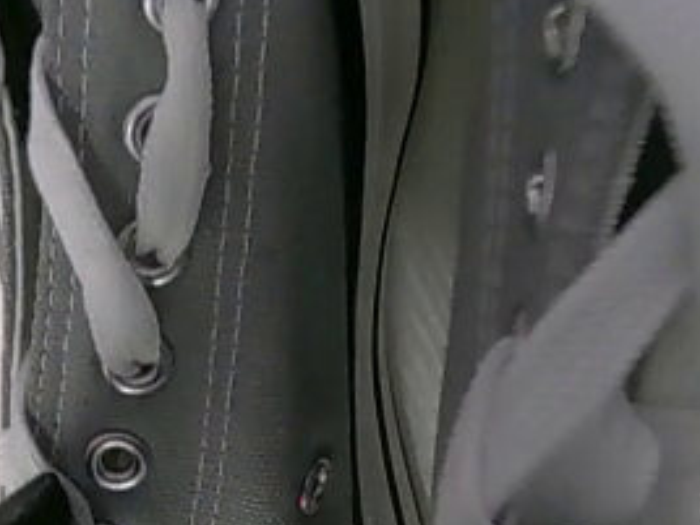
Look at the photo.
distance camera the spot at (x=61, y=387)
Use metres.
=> 0.136 meters.
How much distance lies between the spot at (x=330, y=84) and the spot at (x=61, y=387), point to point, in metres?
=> 0.054 meters.
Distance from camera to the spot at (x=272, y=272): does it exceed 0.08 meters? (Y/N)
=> Y.
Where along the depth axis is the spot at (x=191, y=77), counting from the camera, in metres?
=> 0.124 meters.
